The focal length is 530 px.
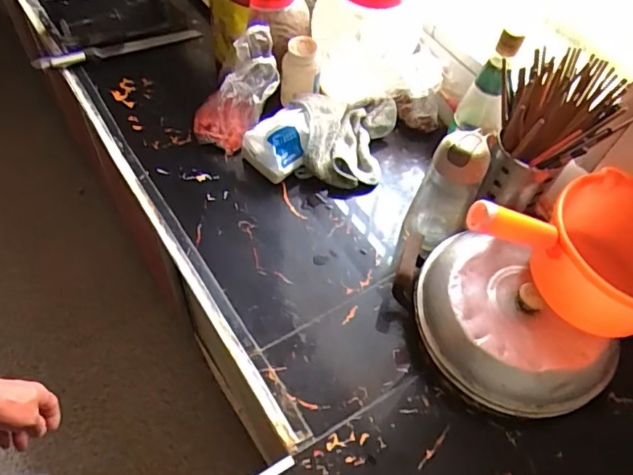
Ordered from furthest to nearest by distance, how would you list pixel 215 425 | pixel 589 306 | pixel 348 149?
pixel 215 425 → pixel 348 149 → pixel 589 306

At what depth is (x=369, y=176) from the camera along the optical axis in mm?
858

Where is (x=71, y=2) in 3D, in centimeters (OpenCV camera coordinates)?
(-50.8, -48.7, 108.8)

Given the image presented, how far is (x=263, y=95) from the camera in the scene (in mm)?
838

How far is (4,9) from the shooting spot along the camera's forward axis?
189.7 cm

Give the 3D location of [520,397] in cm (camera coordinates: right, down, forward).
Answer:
(24.5, 19.3, 64.8)

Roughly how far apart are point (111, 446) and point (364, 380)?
0.893m

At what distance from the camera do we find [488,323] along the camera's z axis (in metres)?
0.677

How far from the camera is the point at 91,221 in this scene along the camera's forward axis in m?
1.620

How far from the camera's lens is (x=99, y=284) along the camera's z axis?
1.521 metres

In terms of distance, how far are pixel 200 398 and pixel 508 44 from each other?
1084mm

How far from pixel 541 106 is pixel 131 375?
117.4 cm

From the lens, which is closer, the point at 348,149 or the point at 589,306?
the point at 589,306

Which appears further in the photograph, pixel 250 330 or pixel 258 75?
pixel 258 75

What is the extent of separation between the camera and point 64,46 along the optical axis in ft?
3.190

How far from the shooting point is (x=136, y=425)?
1.311m

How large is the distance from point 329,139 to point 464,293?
32.7 cm

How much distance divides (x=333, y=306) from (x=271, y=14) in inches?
18.88

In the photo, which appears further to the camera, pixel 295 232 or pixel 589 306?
pixel 295 232

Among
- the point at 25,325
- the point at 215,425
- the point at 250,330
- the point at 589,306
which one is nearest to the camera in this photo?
the point at 589,306

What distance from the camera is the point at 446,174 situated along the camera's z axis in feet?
2.334

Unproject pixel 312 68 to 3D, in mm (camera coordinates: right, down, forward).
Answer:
(-7, -273, 870)

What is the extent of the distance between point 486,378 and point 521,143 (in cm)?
29.2
